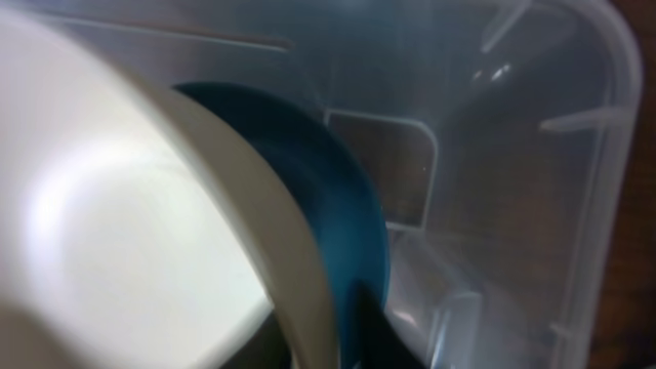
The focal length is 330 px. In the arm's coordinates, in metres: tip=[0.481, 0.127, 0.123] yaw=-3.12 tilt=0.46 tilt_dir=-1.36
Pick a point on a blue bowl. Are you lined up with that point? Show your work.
Blue bowl: at (338, 195)
Going straight down, the gripper lands at: (343, 238)
Error right in the image ~ 0.002 m
Error up in the image ~ 0.031 m
Image right, in the arm's axes = (cos(yaw), sin(yaw)) = (cos(-3.12), sin(-3.12)) = (-1.000, -0.022)
Image up, in the arm's axes = (-sin(yaw), cos(yaw)) = (0.022, -1.000)
Move = error right * image right + error up * image up = 0.002 * (-1.000, -0.022) + 0.031 * (0.022, -1.000) = (-0.001, -0.031) m
Target = tip + move = (0.481, 0.127) + (-0.001, -0.031) = (0.480, 0.096) m
Length of the move = sqrt((-0.001)**2 + (-0.031)**2) = 0.031 m
Lined up (within 0.02 m)? 0.031 >= 0.02, so no
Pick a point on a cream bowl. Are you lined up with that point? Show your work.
Cream bowl: at (124, 216)
Going straight down, the gripper lands at: (343, 238)
Error right in the image ~ -0.084 m
Error up in the image ~ 0.022 m
Image right, in the arm's axes = (cos(yaw), sin(yaw)) = (cos(-3.12), sin(-3.12)) = (-1.000, -0.022)
Image up, in the arm's axes = (-sin(yaw), cos(yaw)) = (0.022, -1.000)
Move = error right * image right + error up * image up = -0.084 * (-1.000, -0.022) + 0.022 * (0.022, -1.000) = (0.084, -0.020) m
Target = tip + move = (0.481, 0.127) + (0.084, -0.020) = (0.565, 0.107) m
Length of the move = sqrt(0.084**2 + (-0.020)**2) = 0.086 m
Lined up (within 0.02 m)? 0.086 >= 0.02, so no
